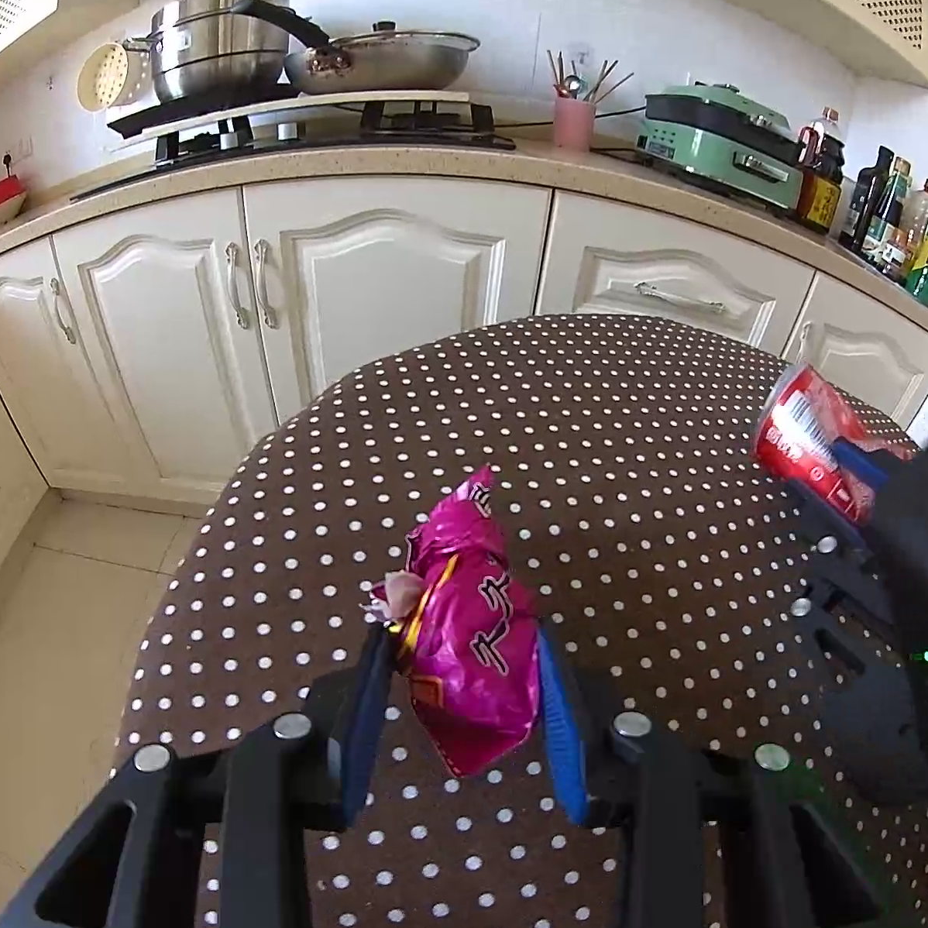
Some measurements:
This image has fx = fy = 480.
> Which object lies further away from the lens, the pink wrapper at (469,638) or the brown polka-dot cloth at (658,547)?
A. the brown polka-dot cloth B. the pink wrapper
A
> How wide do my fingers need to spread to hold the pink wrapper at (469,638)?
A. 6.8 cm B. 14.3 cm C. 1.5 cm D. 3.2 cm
D
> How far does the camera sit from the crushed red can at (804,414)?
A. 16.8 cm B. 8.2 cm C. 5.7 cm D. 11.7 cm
A
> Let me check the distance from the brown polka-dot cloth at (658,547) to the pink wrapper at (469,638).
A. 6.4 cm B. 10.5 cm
B
